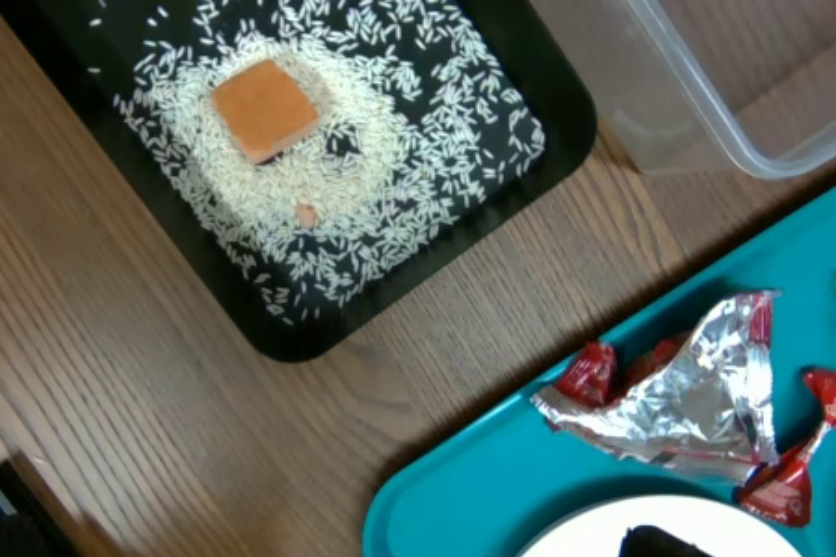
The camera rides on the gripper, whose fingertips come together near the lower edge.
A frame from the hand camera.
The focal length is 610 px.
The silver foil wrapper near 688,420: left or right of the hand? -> The answer is right.
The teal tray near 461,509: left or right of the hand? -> The answer is right.
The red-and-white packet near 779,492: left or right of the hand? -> The answer is right.
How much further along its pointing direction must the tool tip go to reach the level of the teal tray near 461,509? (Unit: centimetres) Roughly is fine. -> That'd be 18 centimetres.
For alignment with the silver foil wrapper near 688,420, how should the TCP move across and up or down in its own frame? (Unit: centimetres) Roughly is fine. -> Aligning the claw with the silver foil wrapper near 688,420 in the tool frame takes 18 centimetres to the right and 10 centimetres down.
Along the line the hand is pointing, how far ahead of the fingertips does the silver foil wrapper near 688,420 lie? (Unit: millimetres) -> Something like 177 millimetres.
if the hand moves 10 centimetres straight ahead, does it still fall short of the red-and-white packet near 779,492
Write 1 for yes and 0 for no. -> 1
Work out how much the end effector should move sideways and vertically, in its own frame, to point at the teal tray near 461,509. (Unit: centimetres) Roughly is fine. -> To center the teal tray near 461,509 on the tool axis, the gripper moves 7 centimetres to the right and 16 centimetres down.
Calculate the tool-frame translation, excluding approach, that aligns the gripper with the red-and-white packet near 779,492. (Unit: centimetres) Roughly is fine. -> Go 23 centimetres to the right and 14 centimetres down.
